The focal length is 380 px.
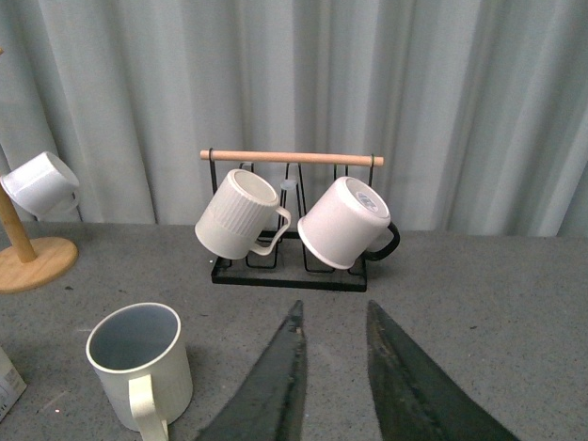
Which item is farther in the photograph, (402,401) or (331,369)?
(331,369)

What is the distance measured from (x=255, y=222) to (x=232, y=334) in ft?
0.468

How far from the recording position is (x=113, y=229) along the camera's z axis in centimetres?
68.1

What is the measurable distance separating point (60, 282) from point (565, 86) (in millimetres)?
822

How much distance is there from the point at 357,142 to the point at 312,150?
0.081 metres

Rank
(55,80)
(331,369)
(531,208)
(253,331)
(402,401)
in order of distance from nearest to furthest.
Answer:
1. (402,401)
2. (331,369)
3. (253,331)
4. (55,80)
5. (531,208)

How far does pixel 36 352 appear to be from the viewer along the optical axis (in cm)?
43.8

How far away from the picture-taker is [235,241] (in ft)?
1.596

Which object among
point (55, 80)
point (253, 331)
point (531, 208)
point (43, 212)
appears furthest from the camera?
point (531, 208)

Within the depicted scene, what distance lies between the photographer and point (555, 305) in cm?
51.0

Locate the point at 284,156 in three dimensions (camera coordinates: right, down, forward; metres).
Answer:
(-0.013, -0.088, 0.516)

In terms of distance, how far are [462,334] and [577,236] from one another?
0.394 m

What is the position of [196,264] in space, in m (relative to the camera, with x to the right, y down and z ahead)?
(-0.154, 0.070, 0.590)

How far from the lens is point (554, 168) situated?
0.630m

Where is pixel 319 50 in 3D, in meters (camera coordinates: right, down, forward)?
(0.039, -0.263, 0.580)

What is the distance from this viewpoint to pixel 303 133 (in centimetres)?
61.9

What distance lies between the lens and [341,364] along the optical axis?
425mm

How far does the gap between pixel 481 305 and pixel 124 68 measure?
0.627m

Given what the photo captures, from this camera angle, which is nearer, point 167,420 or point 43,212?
point 167,420

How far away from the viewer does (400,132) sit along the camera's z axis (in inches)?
25.34

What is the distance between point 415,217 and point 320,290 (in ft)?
0.865

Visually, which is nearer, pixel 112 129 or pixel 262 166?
pixel 262 166

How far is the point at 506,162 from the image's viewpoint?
61.6 centimetres
